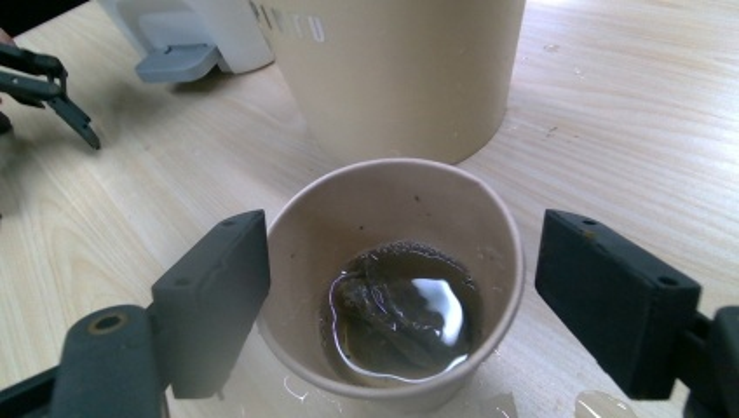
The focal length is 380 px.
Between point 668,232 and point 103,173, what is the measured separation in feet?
1.190

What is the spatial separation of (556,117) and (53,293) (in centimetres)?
32.5

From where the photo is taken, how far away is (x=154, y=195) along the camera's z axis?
26.0cm

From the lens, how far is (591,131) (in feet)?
0.736

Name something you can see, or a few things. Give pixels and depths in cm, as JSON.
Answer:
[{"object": "cup", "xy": [393, 209], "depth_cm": 14.0}]

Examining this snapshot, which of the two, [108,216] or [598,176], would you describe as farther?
[108,216]

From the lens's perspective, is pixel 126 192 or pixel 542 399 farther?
pixel 126 192

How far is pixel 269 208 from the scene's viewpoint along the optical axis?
0.233m

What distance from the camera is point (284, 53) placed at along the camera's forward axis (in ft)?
0.632

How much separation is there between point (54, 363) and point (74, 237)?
3.46 inches

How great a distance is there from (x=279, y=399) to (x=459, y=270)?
0.317 feet

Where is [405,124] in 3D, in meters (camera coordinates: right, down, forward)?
(0.019, -0.044, 0.200)

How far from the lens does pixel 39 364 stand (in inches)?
7.76

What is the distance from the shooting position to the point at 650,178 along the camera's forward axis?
0.197m

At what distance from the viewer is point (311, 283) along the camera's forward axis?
0.137 metres

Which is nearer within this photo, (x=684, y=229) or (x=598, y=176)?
(x=684, y=229)

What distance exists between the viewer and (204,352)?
6.7cm

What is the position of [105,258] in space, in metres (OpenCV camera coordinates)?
(-0.163, 0.031, 0.233)
